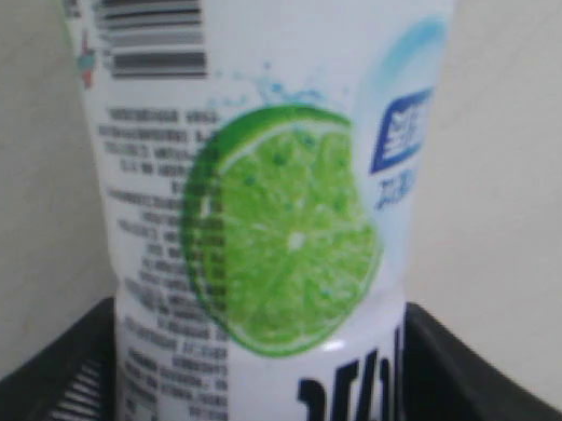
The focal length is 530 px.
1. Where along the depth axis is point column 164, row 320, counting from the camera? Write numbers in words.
nine centimetres
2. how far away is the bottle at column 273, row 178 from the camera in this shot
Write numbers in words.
eight centimetres
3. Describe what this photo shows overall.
A mostly white container with a picture of a cut lime and lines of small printed text fills the middle of the view. Dark gripper parts show at the bottom on both sides of it, and the background is plain grey. The picture is rather blurry, so the text is hard to read.
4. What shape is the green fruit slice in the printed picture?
It is roughly round.
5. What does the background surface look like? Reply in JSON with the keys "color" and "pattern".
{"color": "grey", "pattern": "plain"}
